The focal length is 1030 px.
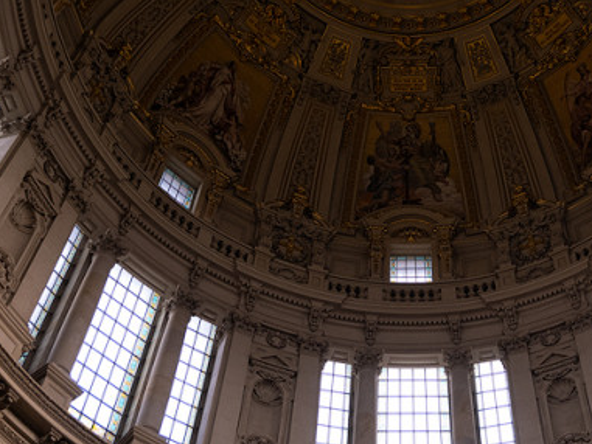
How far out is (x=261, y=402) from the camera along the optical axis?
996 inches

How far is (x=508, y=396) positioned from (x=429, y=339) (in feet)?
10.00

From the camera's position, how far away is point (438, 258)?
1234 inches

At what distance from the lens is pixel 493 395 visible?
26.1 meters

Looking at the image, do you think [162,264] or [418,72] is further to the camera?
[418,72]

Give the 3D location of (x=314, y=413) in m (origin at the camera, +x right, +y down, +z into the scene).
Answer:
(0.50, 4.58, 25.47)

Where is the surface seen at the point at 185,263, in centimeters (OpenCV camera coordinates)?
(-283, 104, 2770)

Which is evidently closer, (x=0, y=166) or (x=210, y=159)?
(x=0, y=166)

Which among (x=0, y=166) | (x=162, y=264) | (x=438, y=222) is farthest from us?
(x=438, y=222)

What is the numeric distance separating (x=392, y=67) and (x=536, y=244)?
9245 millimetres

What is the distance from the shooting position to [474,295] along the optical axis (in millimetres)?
29080

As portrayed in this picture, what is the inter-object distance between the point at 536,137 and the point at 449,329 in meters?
8.35

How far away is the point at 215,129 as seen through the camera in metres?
32.7

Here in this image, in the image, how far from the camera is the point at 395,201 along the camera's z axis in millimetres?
33554

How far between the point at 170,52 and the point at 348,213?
24.9 ft

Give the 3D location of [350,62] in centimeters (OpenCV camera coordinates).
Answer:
(190, -555, 3571)

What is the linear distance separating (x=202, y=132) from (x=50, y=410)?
1371cm

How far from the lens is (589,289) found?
27.3 metres

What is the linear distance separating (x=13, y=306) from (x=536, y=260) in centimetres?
1461

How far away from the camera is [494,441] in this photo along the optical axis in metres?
24.9

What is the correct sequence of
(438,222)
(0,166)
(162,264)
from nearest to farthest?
(0,166), (162,264), (438,222)

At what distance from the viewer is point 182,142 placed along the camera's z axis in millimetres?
31333
